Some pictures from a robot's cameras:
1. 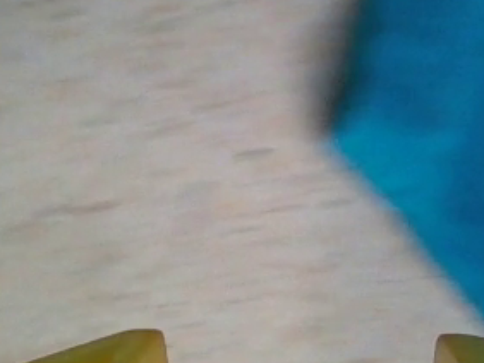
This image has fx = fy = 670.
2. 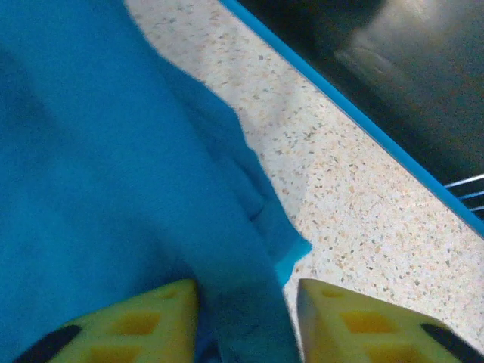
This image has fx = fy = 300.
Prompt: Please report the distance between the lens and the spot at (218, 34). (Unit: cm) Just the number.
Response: 17.5

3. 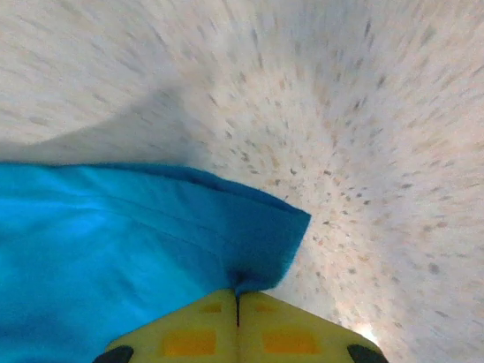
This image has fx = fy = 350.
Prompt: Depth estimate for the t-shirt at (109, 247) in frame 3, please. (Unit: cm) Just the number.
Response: 16.2

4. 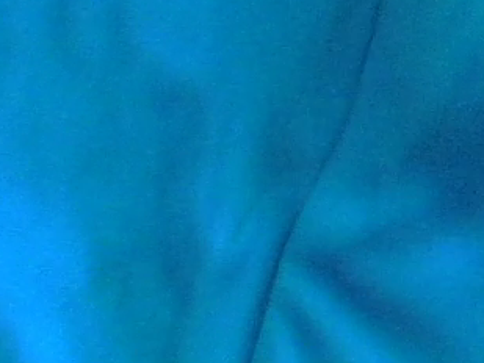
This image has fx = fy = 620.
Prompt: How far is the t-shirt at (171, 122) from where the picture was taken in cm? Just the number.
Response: 13.7

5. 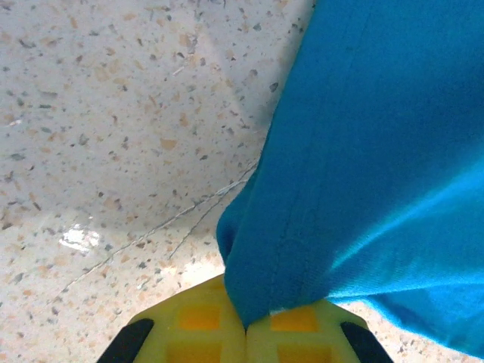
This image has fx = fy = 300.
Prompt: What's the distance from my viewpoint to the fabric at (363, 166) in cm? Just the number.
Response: 10.2

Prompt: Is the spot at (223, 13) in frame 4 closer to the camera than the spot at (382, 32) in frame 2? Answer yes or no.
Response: yes

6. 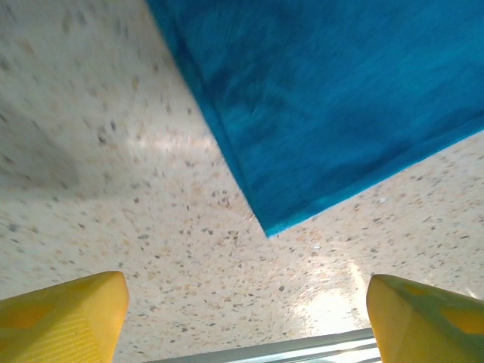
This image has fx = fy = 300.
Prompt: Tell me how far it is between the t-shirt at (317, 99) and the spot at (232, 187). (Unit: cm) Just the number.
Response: 4.8

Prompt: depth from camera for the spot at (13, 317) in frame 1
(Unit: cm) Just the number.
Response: 15.2

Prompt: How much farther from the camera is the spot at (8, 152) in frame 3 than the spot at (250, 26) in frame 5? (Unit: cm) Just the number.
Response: 5.8

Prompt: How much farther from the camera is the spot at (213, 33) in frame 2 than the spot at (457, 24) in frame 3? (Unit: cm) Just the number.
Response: 2.4

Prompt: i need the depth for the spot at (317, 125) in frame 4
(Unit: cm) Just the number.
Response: 12.4

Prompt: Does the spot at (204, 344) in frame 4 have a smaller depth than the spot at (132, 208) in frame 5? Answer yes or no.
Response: no

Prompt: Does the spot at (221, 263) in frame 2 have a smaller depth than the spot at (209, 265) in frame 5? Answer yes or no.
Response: yes

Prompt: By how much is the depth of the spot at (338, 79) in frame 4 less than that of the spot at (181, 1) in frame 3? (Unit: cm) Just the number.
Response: 3.0

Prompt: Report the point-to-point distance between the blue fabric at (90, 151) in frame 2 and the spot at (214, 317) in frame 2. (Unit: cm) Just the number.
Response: 6.6

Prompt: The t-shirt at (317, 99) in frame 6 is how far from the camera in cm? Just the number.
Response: 10.6

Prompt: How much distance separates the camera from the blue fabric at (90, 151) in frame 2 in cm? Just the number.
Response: 9.7

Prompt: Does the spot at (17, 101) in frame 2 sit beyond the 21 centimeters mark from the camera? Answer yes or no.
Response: no

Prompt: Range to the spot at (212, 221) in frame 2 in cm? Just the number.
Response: 9.4

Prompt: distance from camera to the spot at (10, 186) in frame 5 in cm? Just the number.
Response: 9.7

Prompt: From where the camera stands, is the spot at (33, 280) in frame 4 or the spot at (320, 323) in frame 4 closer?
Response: spot at (320, 323) in frame 4

